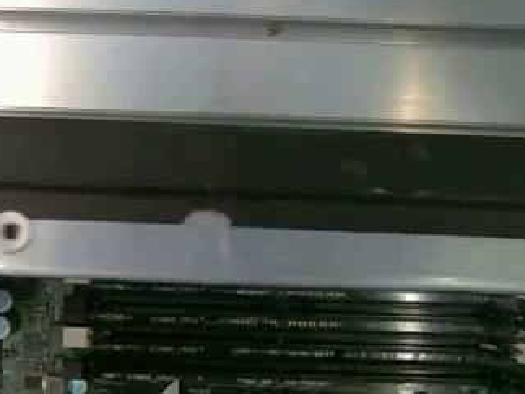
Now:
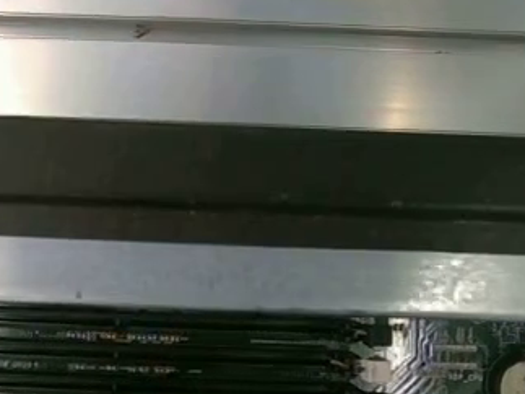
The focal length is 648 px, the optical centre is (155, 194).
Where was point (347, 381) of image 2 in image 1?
[500, 364]
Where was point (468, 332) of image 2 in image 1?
out of view
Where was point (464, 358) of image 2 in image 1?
out of view
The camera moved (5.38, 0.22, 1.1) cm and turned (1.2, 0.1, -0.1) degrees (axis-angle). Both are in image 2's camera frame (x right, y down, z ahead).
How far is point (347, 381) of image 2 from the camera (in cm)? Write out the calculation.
Match in image 1: (500, 364)
Lens distortion: small
With the camera's turn undone = (500, 364) rotated by (-1.2, -0.1, 0.1) degrees = (500, 379)
Shift in x = 500 - 347 = 153 px
Pixels from centre = 500 - 155 = 345 px
Depth = (focal length * move right - pixels from centre * move ahead) / shift = (648 * 5.38 - 345 * 1.1) / 153 = (3486.24 - 379.5) / 153 = 3106.74 / 153 = 20.3 cm
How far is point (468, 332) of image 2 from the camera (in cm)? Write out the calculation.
Match in image 1: out of view, so can't triangulate
Depth by eye: about 21.1 cm
